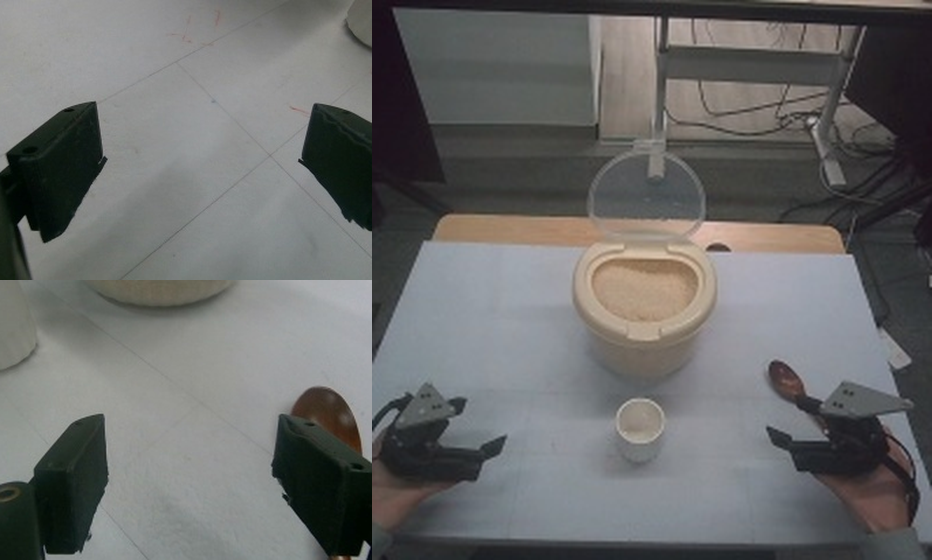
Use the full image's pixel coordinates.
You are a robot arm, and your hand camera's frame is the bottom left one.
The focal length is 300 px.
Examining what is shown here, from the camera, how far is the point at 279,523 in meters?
0.160

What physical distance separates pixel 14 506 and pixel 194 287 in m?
0.217

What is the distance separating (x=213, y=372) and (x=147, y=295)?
0.270 ft

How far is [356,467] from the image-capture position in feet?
0.239

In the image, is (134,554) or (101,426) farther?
(134,554)

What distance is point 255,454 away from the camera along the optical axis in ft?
0.600

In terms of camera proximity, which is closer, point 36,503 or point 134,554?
point 36,503

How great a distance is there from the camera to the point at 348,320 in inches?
10.51

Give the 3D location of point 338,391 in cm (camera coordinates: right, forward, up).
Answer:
(10.8, 21.8, 2.0)

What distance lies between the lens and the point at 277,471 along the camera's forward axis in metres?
0.098

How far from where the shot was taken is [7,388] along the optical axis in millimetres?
199

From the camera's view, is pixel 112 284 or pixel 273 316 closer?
pixel 112 284

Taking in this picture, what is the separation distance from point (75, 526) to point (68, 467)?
0.049 feet

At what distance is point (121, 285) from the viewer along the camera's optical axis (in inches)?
8.99

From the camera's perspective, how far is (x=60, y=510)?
68mm

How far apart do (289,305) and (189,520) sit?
0.711ft

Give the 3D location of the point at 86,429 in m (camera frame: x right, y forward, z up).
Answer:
(-0.030, 0.087, -0.003)
